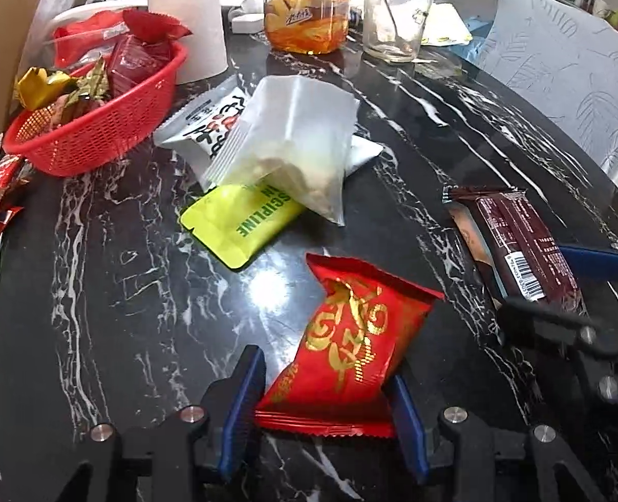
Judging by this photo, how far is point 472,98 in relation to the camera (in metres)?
0.29

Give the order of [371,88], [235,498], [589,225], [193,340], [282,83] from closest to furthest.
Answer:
[235,498]
[193,340]
[282,83]
[589,225]
[371,88]

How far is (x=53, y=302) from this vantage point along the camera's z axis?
13.7cm

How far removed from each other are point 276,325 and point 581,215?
254mm

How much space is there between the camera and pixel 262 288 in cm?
14.6

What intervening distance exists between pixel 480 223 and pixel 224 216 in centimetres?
14.3

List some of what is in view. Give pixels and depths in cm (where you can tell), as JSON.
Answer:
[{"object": "white chair", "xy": [594, 97]}, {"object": "paper roll", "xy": [192, 25], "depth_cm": 23.7}, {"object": "black marble table", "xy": [118, 296], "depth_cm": 14.1}, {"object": "cardboard box", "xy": [0, 45]}, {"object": "clear zip bag", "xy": [292, 153]}, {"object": "red basket", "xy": [112, 117], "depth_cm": 16.5}]

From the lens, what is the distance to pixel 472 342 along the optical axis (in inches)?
5.08

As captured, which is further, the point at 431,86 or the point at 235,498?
the point at 431,86

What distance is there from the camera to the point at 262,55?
333 millimetres

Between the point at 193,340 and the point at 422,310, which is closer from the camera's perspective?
the point at 422,310

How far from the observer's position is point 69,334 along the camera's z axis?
12.7 cm

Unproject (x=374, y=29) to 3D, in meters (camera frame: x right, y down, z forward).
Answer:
(0.076, -0.270, 0.307)

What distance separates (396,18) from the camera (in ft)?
0.94

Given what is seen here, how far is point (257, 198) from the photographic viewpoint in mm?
167

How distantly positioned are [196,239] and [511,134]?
291 mm

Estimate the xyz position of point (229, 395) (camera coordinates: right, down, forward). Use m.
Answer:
(-0.024, 0.042, 0.084)

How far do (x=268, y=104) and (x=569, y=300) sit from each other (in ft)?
0.60
